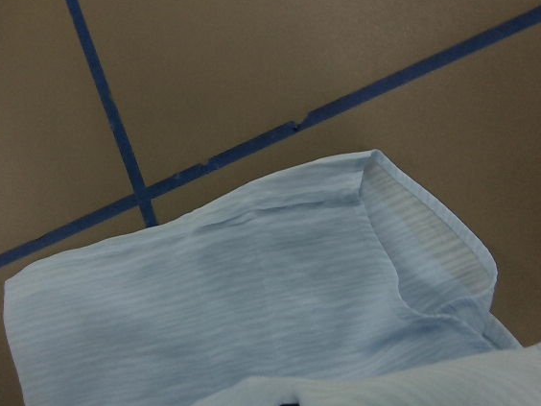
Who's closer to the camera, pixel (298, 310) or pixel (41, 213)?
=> Pixel (298, 310).
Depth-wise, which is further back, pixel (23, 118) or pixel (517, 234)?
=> Pixel (23, 118).
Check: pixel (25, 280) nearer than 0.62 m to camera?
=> Yes.
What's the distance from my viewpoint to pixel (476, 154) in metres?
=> 0.283 m.
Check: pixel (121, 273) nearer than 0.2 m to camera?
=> No.
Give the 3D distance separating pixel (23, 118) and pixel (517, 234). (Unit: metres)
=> 0.373 m.
